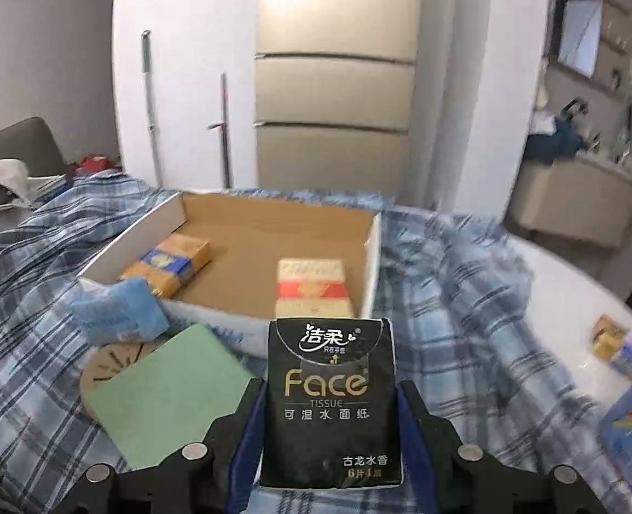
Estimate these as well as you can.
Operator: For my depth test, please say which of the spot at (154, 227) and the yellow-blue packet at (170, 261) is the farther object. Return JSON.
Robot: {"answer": "spot at (154, 227)"}
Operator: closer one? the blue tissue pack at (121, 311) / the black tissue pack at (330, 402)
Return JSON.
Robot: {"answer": "black tissue pack"}
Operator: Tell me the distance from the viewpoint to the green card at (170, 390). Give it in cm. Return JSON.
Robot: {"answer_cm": 17.5}
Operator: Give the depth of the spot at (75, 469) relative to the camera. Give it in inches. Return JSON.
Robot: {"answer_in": 5.4}
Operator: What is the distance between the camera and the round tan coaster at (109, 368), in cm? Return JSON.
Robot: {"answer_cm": 19.3}
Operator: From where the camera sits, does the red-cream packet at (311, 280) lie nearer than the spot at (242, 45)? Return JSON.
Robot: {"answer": true}
